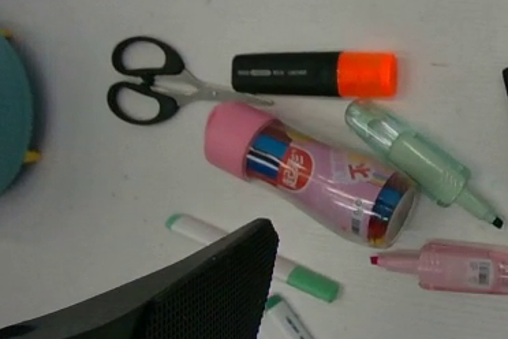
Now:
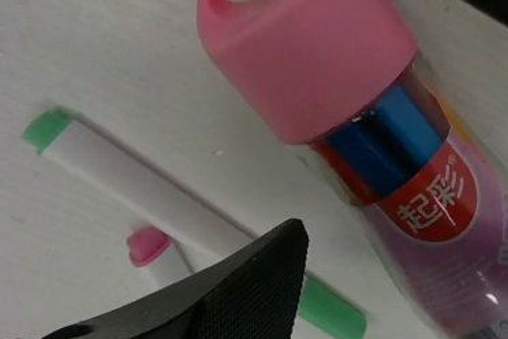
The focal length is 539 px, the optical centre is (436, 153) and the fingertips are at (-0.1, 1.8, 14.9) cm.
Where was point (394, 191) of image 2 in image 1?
[277, 175]
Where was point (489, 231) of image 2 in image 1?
[323, 171]
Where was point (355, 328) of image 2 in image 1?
[327, 288]
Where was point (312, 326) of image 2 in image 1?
[296, 289]
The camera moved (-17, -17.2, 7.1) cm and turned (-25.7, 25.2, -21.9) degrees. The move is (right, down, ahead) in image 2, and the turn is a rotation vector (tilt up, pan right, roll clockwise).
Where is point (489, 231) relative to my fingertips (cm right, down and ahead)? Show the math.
In image 1: (323, 171)
Lens distortion: small
Corrected for the turn = (323, 171) rotated by (25.7, -25.2, 21.9) degrees = (55, -232)
Shift in y = -232 - 231 = -463 px
Pixels from centre = -232 - 153 = -385 px
Depth = (focal length * move down - pixels from centre * move ahead) / shift = (539 * (-17.2) - (-385) * 7.1) / (-463) = (-9270.8 - (-2733.5)) / (-463) = -6537.3 / (-463) = 14.1 cm
Right of the camera = (x - centre x) * depth / focal length = (489 - 436) * 14.1 / 539 = 1.4 cm
Down from the camera = (y - centre y) * depth / focal length = (231 - 153) * 14.1 / 539 = 2.0 cm
From the fingertips = (right, down, depth) - fingertips = (1.4, 2.0, 14.1) - (-0.1, 1.8, 14.9) = (1.5, 0.2, -0.8) cm
Between the fingers? yes
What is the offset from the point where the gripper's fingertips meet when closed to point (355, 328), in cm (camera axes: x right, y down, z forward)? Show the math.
In image 1: (327, 288)
Lens distortion: small
Corrected for the turn = (327, 288) rotated by (25.7, -25.2, 21.9) degrees = (30, -72)
Shift in y = -72 - 328 = -400 px
Pixels from centre = -72 - 153 = -225 px
Depth = (focal length * move down - pixels from centre * move ahead) / shift = (539 * (-17.2) - (-225) * 7.1) / (-400) = (-9270.8 - (-1597.5)) / (-400) = -7673.3 / (-400) = 19.2 cm
Right of the camera = (x - centre x) * depth / focal length = (355 - 436) * 19.2 / 539 = -2.9 cm
Down from the camera = (y - centre y) * depth / focal length = (328 - 153) * 19.2 / 539 = 6.2 cm
From the fingertips = (right, down, depth) - fingertips = (-2.9, 6.2, 19.2) - (-0.1, 1.8, 14.9) = (-2.8, 4.4, 4.3) cm
Between the fingers? no
